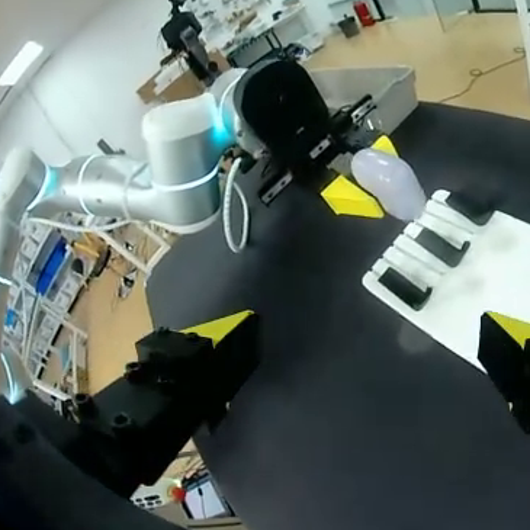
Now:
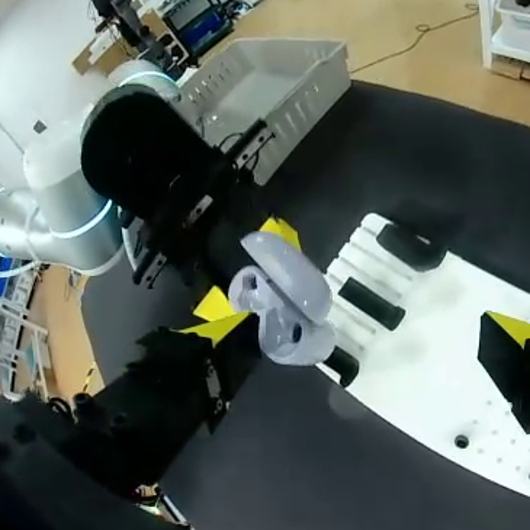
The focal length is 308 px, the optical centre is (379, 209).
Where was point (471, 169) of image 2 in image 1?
[518, 157]
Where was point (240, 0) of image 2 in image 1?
[300, 46]
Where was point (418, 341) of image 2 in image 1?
[478, 278]
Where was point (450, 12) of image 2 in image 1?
[500, 56]
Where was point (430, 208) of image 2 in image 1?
[487, 185]
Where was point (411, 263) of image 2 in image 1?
[473, 217]
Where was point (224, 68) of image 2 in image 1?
hidden
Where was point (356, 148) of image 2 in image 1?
[426, 148]
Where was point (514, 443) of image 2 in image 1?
out of view
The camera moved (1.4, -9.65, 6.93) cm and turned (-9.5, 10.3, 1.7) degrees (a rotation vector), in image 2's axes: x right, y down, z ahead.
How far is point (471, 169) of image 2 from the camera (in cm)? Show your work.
In image 1: (518, 157)
Lens distortion: too large to triangulate
Estimated depth ≈ 32.9 cm
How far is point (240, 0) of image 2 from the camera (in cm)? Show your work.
In image 1: (300, 46)
Lens distortion: too large to triangulate
Estimated depth ≈ 322.9 cm
